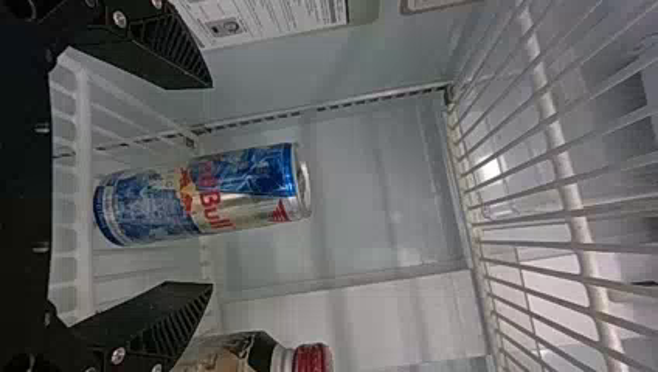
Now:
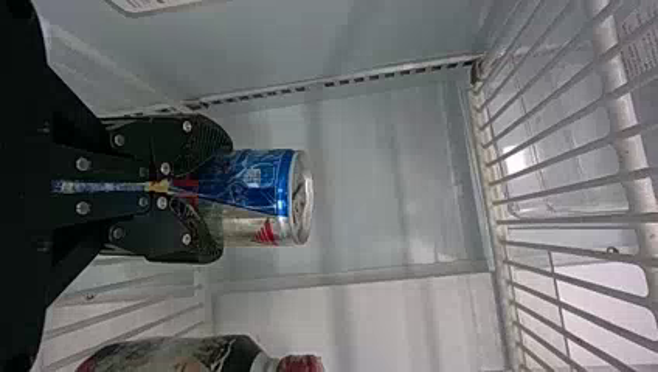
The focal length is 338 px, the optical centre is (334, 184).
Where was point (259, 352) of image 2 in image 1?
[276, 344]
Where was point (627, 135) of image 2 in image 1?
[560, 151]
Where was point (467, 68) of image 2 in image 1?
[441, 93]
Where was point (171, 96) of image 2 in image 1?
[178, 123]
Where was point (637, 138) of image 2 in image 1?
[566, 154]
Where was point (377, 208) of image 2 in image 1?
[368, 217]
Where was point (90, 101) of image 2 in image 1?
[116, 132]
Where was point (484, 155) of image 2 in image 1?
[459, 167]
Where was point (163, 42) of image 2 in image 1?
hidden
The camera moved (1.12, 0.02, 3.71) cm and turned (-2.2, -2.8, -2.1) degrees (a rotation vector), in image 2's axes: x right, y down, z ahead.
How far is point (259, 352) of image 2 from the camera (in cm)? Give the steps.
In image 1: (276, 344)
Lens distortion: small
Corrected for the turn = (276, 344) rotated by (2.2, 2.8, 2.1) degrees = (288, 325)
Shift in x = 288 − 259 = 29 px
Pixels from centre = 288 − 334 = -46 px
Depth = (focal length × move right − pixels from centre × move ahead) / shift = (338 × 1.12 − (-46) × 3.71) / 29 = (378.56 − (-170.66)) / 29 = 549.22 / 29 = 18.9 cm
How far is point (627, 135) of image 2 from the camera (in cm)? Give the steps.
In image 1: (560, 151)
Lens distortion: small
Corrected for the turn = (560, 151) rotated by (2.2, 2.8, 2.1) degrees = (587, 145)
Shift in x = 587 − 627 = -40 px
Pixels from centre = 587 − 334 = 253 px
Depth = (focal length × move right − pixels from centre × move ahead) / shift = (338 × 1.12 − 253 × 3.71) / (-40) = (378.56 − 938.63) / (-40) = -560.07 / (-40) = 14.0 cm
